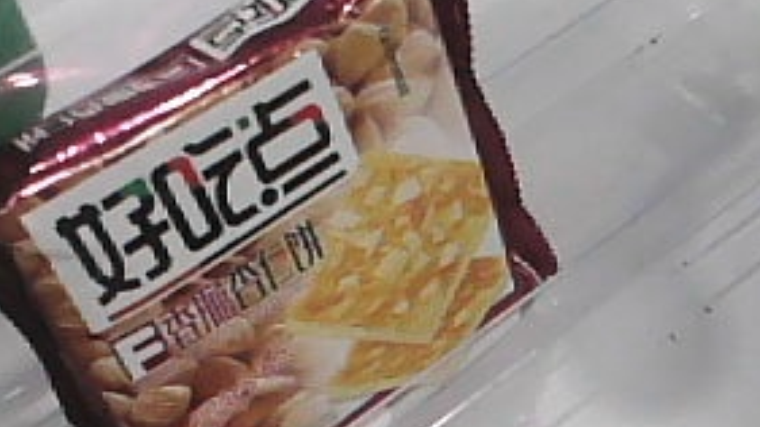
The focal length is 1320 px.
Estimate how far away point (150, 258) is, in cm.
31.1
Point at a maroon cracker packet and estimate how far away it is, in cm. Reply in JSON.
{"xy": [247, 241], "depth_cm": 32.6}
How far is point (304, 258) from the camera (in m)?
0.339
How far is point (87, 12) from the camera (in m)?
0.501
